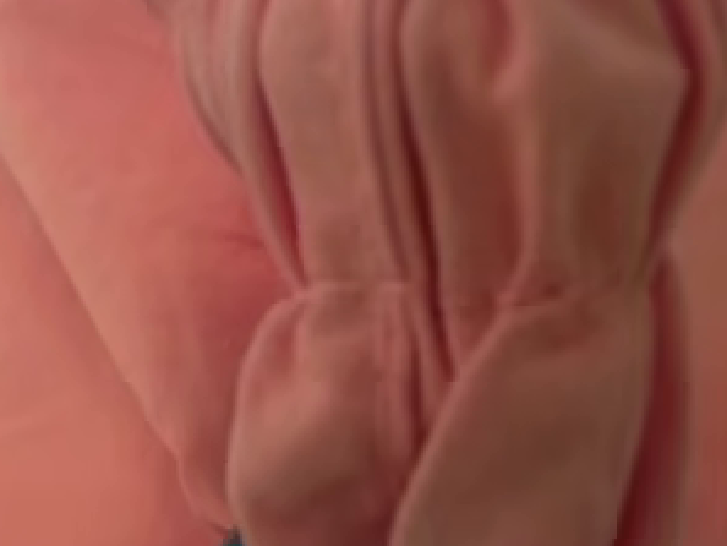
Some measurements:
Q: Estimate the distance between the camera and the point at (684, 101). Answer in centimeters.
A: 6.2 centimetres
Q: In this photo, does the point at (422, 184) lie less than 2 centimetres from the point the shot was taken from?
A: nope
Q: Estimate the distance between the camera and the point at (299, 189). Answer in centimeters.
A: 6.0 centimetres
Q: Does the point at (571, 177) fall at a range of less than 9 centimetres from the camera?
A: yep
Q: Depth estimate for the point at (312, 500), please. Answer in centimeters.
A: 5.6 centimetres
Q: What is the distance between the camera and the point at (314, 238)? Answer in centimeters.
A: 6.0 centimetres
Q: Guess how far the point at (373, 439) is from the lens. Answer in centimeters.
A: 5.6 centimetres
